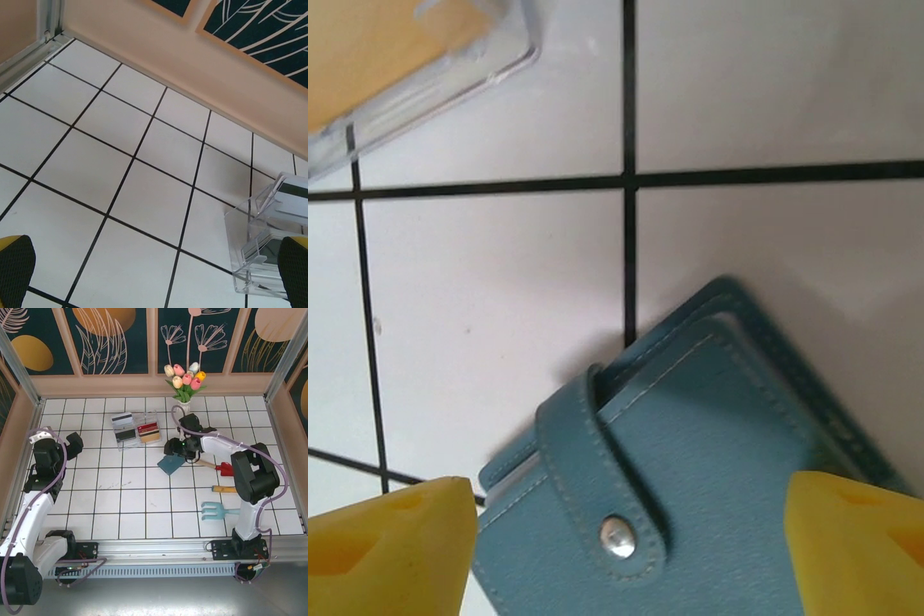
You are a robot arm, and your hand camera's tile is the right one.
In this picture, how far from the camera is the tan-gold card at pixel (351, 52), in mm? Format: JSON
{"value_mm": 136}
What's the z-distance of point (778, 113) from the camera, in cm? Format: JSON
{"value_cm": 11.0}
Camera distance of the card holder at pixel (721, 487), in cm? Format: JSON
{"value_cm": 10.6}
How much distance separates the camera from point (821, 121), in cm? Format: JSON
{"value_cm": 10.6}
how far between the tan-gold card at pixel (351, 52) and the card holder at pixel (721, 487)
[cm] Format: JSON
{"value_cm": 14.5}
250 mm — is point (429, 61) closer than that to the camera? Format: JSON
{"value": true}
